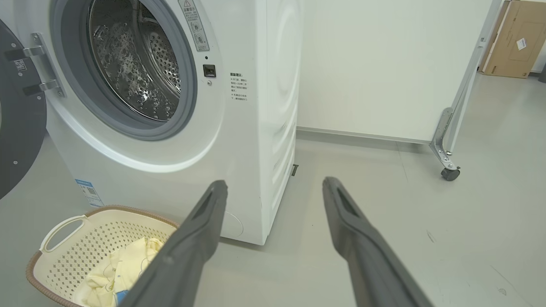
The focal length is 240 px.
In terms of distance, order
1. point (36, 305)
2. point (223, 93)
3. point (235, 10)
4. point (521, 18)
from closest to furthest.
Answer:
point (235, 10) < point (223, 93) < point (36, 305) < point (521, 18)

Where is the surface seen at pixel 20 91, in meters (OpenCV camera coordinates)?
(-0.504, -0.123, 0.470)

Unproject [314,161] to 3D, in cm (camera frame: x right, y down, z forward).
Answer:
(17.3, 3.5, 102.3)

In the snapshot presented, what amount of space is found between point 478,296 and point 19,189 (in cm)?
147.0

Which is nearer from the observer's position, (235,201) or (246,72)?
(246,72)

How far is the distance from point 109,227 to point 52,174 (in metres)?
0.59

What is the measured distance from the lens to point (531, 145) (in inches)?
44.83

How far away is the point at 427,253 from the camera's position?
0.65 m

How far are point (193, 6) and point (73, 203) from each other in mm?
810

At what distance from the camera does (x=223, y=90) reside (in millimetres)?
436

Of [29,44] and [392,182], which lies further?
[392,182]

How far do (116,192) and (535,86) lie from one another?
3.03 m

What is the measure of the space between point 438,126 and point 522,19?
209.5cm

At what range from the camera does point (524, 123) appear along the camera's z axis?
4.432 ft

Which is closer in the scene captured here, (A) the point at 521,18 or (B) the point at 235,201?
(B) the point at 235,201

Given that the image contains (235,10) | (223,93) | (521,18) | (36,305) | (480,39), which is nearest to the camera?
(235,10)

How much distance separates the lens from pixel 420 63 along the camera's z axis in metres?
0.89

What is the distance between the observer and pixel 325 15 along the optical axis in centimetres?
86.2

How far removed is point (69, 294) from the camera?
0.53m

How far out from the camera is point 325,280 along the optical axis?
58.6 centimetres

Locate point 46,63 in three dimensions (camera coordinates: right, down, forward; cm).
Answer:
(-48.1, -19.0, 50.4)

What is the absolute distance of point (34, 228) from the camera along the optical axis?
0.72 metres

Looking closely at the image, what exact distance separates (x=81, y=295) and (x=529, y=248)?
1157 millimetres
